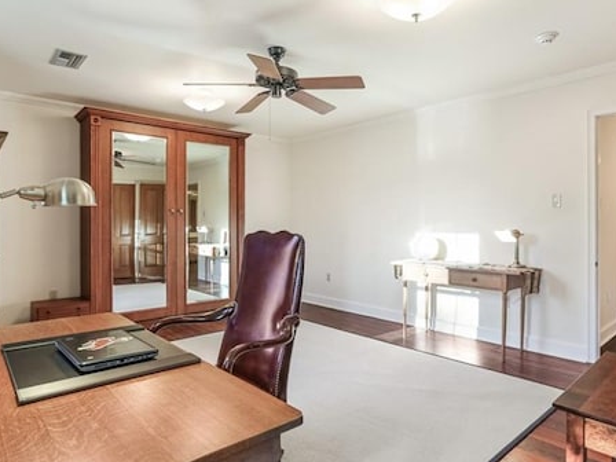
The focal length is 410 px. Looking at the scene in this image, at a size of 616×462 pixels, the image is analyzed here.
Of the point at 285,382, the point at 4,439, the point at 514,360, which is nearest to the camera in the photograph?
the point at 4,439

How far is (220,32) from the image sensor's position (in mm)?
2761

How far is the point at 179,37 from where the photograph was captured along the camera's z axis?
285cm

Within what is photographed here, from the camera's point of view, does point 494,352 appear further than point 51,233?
No

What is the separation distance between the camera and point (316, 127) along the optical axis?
5598 millimetres

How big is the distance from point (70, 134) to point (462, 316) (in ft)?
15.4

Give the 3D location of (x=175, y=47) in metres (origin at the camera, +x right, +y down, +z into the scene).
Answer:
(-0.96, -1.34, 3.02)

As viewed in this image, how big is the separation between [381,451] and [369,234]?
11.2 ft

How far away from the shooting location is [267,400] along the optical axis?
1.04 metres

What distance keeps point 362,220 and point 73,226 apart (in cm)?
341

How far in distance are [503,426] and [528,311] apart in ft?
5.93

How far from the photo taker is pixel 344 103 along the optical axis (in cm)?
448

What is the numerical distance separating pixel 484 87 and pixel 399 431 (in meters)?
3.17

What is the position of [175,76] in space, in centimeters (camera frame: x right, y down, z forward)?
(-116, -136, 364)

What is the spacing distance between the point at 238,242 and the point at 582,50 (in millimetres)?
4035

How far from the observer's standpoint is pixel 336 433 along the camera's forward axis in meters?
2.29

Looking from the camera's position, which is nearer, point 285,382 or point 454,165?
point 285,382

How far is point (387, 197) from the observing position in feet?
16.7

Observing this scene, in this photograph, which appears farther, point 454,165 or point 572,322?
point 454,165

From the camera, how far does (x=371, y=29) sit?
269cm

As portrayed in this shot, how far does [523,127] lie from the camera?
3.85 m

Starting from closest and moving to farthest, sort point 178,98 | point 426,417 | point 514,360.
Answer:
point 426,417, point 514,360, point 178,98

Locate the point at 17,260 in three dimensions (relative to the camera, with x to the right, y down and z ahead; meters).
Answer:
(-2.96, 0.30, 4.28)
